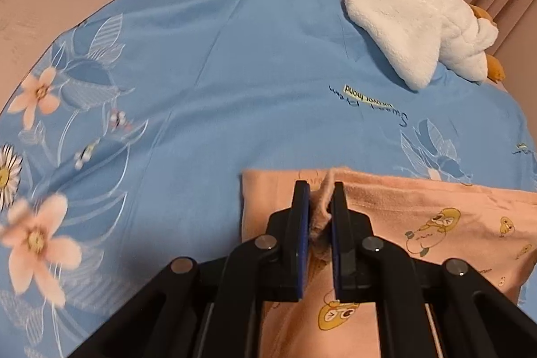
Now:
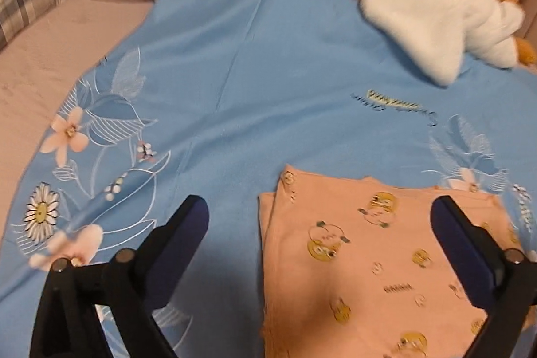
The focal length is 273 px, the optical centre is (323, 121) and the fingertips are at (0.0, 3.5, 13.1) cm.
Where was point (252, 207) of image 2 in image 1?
[229, 186]
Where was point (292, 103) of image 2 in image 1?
[271, 87]
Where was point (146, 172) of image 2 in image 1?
[120, 142]
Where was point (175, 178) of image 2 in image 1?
[150, 150]
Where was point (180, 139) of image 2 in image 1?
[156, 111]
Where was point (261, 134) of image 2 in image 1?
[240, 113]
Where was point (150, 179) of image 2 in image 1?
[123, 149]
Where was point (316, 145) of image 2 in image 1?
[293, 130]
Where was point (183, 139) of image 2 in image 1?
[160, 111]
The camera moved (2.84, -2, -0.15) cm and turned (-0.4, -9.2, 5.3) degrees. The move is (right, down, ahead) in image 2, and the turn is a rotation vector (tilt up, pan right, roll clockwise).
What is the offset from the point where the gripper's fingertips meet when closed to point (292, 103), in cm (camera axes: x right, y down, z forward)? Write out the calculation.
In image 1: (271, 87)
Lens distortion: small
With the camera's turn undone = (271, 87) rotated by (0.4, 9.2, -5.3) degrees = (312, 89)
Disparity in x = 312 - 292 = 20 px
Pixels from centre = 312 - 323 = -11 px
Depth = (focal length * move right - pixels from centre * move ahead) / disparity = (273 * 2.84 - (-11) * (-0.15)) / 20 = (775.32 - 1.65) / 20 = 773.67 / 20 = 38.7 cm
Right of the camera = (x - centre x) * depth / focal length = (292 - 323) * 38.7 / 273 = -4.4 cm
Down from the camera = (y - centre y) * depth / focal length = (103 - 121) * 38.7 / 273 = -2.6 cm
From the fingertips = (right, down, depth) - fingertips = (-4.4, -2.6, 38.7) - (0.0, 3.5, 13.1) = (-4.4, -6.1, 25.6) cm
Between the fingers? no
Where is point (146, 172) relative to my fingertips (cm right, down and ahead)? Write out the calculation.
In image 1: (120, 142)
Lens distortion: too large to triangulate
Depth ~ 23.4 cm
Right of the camera ~ -18.1 cm
Down from the camera ~ 5.3 cm
From the fingertips = (right, down, depth) - fingertips = (-18.1, 5.3, 23.4) - (0.0, 3.5, 13.1) = (-18.1, 1.8, 10.3) cm
Between the fingers? no
